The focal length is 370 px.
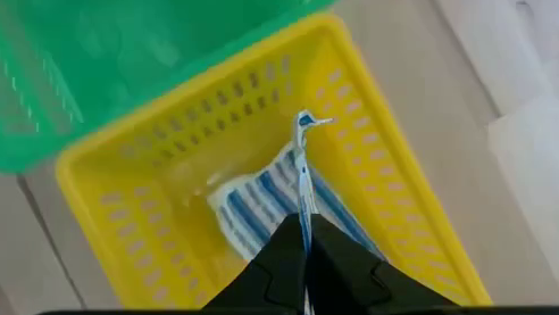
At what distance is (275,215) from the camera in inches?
6.88

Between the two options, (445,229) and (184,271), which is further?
(184,271)

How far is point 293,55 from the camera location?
0.14 metres

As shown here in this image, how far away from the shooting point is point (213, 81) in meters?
0.13

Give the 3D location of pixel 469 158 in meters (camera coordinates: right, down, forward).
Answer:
(0.096, 0.001, 0.187)

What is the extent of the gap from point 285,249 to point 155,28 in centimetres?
15.1

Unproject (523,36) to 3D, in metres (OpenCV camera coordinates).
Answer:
(0.124, -0.061, 0.189)

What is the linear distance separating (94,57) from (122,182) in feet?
0.24

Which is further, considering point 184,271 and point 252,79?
point 184,271

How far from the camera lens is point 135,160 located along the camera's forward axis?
6.08 inches

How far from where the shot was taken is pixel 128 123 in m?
0.13

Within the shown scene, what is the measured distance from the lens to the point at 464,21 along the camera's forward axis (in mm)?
190

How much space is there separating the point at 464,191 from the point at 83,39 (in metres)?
0.21

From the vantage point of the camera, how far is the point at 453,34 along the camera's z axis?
0.19m

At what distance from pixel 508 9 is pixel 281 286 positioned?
0.20 m

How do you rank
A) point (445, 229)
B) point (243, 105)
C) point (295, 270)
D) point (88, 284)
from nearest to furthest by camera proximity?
point (295, 270), point (445, 229), point (243, 105), point (88, 284)

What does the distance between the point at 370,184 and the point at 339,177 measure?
20 mm

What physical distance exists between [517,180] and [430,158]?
1.81 inches

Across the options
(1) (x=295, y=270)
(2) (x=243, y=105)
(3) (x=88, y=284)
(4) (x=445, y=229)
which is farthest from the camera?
(3) (x=88, y=284)

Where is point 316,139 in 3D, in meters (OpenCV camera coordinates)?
(0.018, -0.009, 0.183)

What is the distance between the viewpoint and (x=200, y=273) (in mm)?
176

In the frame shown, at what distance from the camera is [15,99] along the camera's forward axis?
0.15 metres
